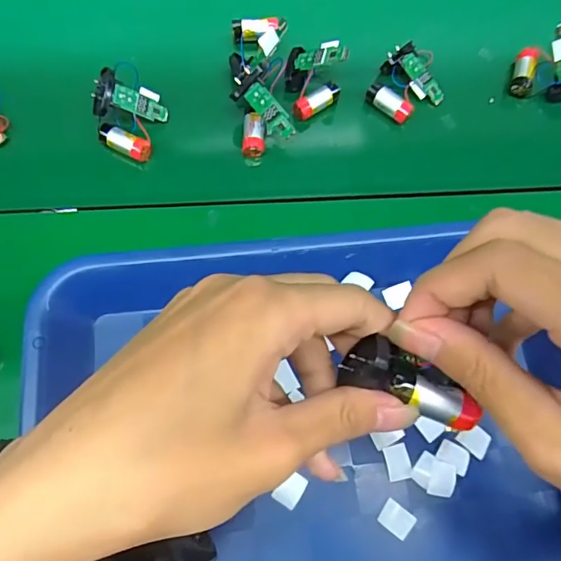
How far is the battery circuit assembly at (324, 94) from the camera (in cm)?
36.6
